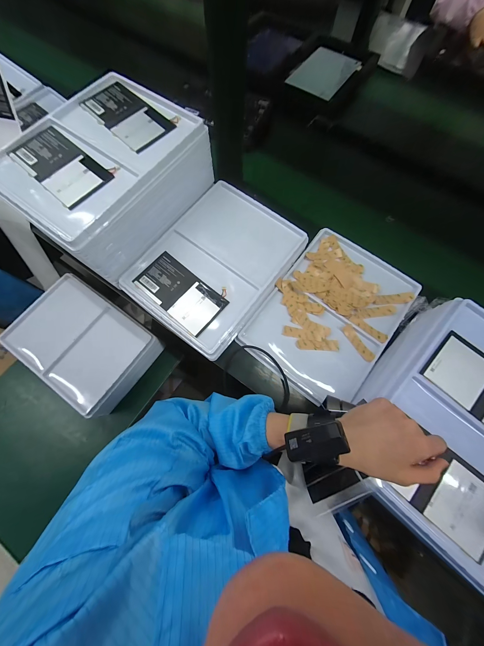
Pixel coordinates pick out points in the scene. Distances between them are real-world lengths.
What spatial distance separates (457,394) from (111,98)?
30.81 inches

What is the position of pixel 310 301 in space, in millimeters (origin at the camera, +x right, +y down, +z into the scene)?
(140, -44, 460)

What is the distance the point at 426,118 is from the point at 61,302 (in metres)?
1.74

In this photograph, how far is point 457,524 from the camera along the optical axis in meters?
0.28

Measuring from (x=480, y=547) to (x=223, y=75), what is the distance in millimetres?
761

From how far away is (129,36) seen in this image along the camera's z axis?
98.9 cm

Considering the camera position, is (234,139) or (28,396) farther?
(28,396)

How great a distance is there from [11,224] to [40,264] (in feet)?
0.34

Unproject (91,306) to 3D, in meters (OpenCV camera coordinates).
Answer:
(-0.453, -0.049, 0.674)

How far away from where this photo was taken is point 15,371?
64.8 centimetres

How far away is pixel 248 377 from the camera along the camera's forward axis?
43.7 centimetres

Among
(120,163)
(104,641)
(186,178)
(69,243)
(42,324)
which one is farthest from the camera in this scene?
(42,324)

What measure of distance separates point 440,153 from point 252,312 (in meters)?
1.43

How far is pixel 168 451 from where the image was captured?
27.9 cm

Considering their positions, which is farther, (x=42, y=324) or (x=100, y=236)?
(x=42, y=324)

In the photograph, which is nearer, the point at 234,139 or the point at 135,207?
the point at 135,207

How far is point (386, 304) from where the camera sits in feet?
1.53

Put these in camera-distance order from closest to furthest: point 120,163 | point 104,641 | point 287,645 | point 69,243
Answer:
point 287,645
point 104,641
point 69,243
point 120,163

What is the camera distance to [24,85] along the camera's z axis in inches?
25.64

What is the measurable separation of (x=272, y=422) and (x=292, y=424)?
0.03 meters

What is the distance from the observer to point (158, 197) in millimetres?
417

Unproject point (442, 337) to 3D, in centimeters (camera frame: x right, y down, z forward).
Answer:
(31.3, 2.3, 34.9)

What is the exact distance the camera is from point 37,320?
611mm
